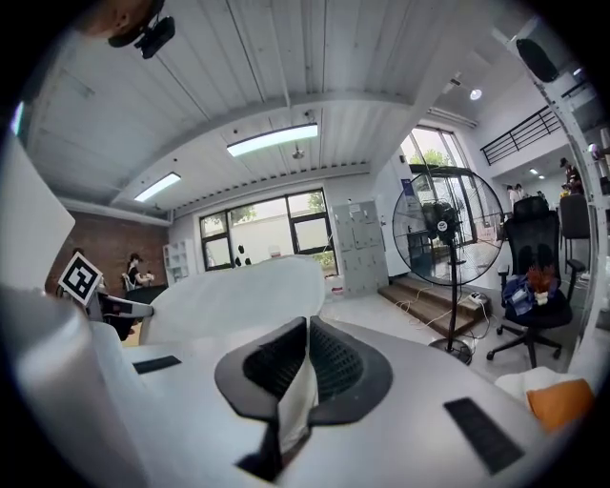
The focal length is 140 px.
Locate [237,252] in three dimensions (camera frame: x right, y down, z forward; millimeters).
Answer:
(-2014, 210, 3882)

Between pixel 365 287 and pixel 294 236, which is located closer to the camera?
pixel 365 287

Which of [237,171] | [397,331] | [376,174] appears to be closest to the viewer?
[397,331]

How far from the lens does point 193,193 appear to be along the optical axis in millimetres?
3065

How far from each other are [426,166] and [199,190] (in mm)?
6939

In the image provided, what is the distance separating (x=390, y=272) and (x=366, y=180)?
2.449 meters

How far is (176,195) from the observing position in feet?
9.420

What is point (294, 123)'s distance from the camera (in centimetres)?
186.7

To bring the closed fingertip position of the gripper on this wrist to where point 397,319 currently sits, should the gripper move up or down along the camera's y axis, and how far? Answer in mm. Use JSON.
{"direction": "down", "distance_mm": 988}

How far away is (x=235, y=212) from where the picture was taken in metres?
3.912

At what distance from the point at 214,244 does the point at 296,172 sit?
3152mm

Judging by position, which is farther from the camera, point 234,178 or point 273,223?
point 273,223

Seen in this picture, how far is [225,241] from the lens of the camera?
12.780 feet

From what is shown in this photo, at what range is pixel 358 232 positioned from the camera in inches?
116.31

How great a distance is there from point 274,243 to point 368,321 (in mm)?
2934

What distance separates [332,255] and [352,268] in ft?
3.108

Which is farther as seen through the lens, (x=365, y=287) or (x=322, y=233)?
(x=322, y=233)

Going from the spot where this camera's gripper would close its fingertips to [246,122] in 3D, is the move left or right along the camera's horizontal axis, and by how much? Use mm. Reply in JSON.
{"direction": "left", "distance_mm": 808}

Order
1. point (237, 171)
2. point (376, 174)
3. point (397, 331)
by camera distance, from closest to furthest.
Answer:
point (397, 331) → point (237, 171) → point (376, 174)

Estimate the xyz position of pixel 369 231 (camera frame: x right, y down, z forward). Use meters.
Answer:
(1.312, -0.293, 2.947)

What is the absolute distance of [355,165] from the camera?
11.289 ft

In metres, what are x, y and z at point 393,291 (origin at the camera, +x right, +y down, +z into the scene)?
(1.663, 0.909, 2.515)

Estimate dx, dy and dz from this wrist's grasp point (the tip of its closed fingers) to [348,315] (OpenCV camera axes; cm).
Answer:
(67.4, 111.4, 210.4)

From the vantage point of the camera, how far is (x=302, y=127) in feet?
5.236

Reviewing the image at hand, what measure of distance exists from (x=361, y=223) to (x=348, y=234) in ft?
1.279

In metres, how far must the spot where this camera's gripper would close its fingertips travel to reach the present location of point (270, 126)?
2.631

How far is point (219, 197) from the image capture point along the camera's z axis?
11.461 feet
